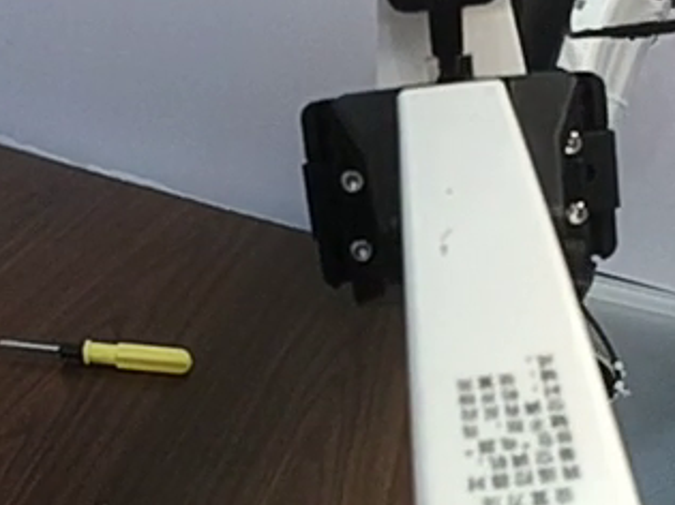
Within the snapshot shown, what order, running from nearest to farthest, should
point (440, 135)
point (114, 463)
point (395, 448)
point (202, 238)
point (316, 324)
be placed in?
1. point (440, 135)
2. point (114, 463)
3. point (395, 448)
4. point (316, 324)
5. point (202, 238)

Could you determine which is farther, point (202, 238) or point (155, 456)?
point (202, 238)

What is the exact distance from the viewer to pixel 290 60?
0.763 metres

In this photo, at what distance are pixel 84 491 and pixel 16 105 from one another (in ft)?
2.038

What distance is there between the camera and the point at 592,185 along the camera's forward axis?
0.710 ft

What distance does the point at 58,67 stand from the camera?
83.5cm

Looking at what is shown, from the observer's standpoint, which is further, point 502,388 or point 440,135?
point 440,135

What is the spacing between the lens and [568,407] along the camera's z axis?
0.095 metres

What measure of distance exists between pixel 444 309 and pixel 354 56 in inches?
26.16

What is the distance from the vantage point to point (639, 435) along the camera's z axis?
54.6 cm

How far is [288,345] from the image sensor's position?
59.7 cm

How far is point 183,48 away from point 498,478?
0.771m

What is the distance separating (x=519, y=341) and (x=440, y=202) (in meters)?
0.041

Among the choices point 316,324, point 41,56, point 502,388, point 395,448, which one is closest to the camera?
point 502,388

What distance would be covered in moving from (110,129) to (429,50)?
0.703 m

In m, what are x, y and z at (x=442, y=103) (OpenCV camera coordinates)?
(0.026, -0.036, 0.173)

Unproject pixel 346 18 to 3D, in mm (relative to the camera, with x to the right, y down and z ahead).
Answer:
(7, -245, 730)

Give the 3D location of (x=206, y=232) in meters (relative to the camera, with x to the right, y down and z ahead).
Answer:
(-0.136, -0.020, 0.744)

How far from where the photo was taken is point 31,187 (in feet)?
2.493

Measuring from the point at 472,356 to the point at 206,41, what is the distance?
73.4 centimetres

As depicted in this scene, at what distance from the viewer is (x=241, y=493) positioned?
0.446m

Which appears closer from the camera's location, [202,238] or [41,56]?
[202,238]

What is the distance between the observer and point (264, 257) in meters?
0.715
